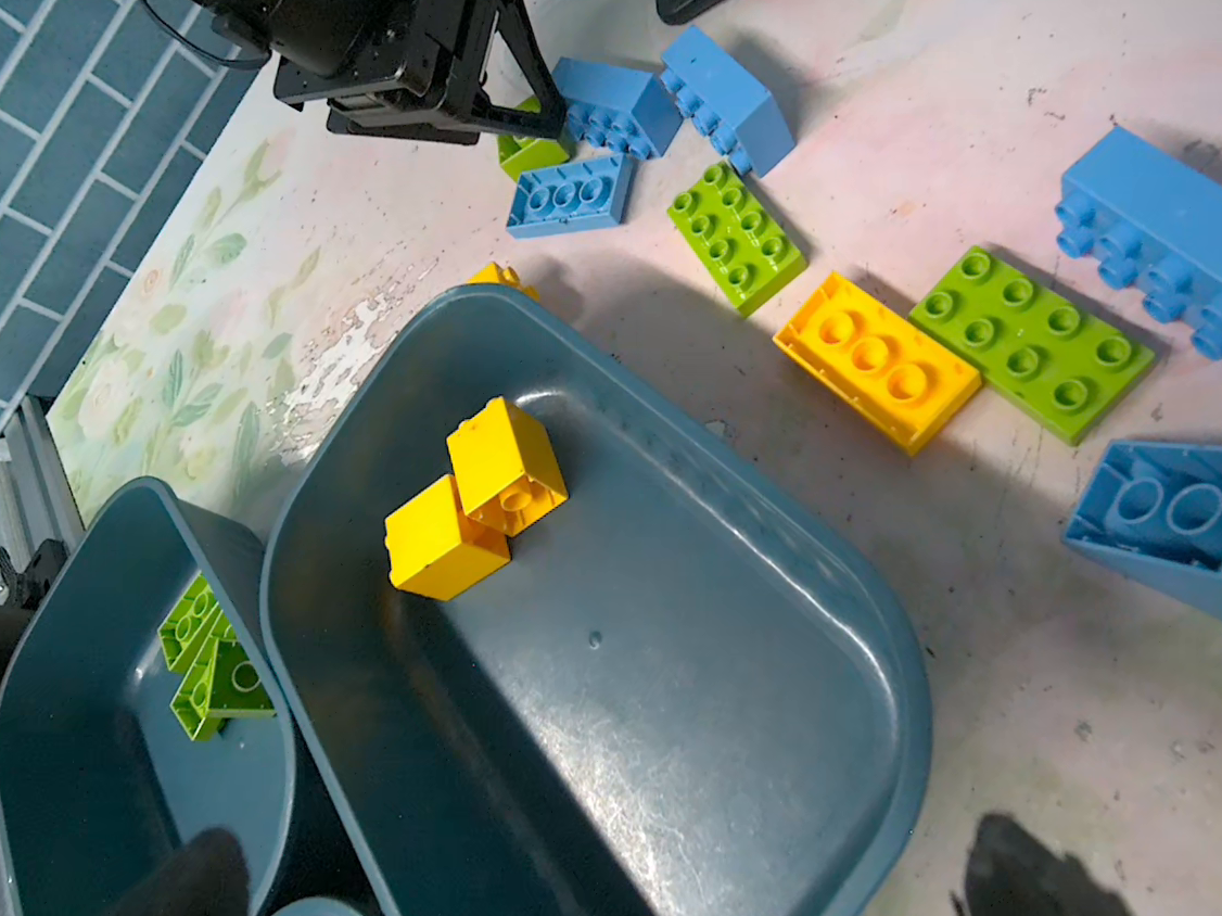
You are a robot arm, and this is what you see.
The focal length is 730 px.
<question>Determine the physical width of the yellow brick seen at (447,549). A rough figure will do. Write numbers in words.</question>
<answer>Four centimetres.</answer>
